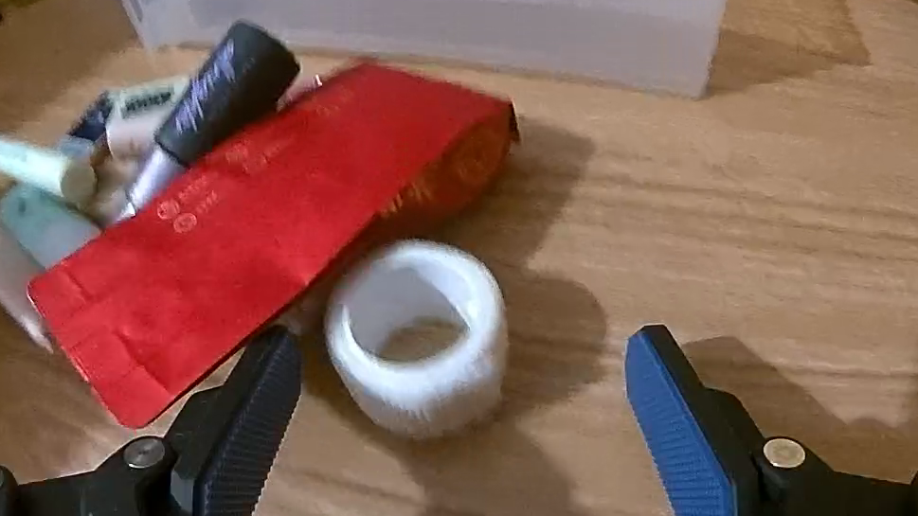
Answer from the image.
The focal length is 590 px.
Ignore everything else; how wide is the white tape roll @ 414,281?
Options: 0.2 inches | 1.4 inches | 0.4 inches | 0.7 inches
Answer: 1.4 inches
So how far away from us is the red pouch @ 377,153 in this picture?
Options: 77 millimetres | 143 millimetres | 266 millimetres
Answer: 143 millimetres
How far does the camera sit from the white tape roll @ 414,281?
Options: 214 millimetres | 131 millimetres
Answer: 131 millimetres
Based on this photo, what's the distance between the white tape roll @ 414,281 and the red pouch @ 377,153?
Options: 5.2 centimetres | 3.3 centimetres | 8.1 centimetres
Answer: 3.3 centimetres
